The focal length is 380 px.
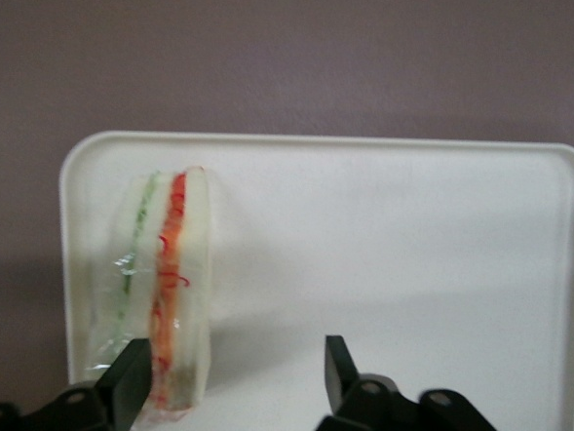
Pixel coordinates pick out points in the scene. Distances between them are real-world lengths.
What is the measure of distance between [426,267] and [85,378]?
0.25m

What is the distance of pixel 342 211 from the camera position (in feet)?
0.88

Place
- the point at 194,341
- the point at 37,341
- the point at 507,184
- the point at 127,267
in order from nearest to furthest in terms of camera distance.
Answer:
the point at 194,341, the point at 127,267, the point at 37,341, the point at 507,184

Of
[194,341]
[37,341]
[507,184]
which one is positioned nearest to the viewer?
[194,341]

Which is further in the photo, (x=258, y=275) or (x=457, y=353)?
(x=457, y=353)

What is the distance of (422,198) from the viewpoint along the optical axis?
276 millimetres

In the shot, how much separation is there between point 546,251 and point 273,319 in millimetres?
220

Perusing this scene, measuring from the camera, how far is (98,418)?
3.68 inches

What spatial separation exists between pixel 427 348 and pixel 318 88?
209 millimetres

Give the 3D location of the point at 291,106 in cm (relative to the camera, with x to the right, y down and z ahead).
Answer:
(0.3, -7.5, 26.0)

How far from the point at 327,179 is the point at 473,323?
160mm

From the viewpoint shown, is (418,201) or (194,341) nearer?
(194,341)

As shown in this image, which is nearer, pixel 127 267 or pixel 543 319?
pixel 127 267

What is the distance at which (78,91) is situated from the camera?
240mm

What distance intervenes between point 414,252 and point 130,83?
228mm

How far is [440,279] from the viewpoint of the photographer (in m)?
0.28

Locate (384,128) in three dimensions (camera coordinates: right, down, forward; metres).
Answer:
(0.070, -0.063, 0.271)

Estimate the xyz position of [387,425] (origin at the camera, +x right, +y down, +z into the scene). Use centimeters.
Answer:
(2.7, 5.5, 9.8)

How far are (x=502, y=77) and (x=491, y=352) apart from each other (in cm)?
21.1

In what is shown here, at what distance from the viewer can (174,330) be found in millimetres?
184

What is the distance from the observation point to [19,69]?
235 millimetres

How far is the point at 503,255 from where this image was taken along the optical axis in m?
0.29

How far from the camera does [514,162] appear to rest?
11.21 inches
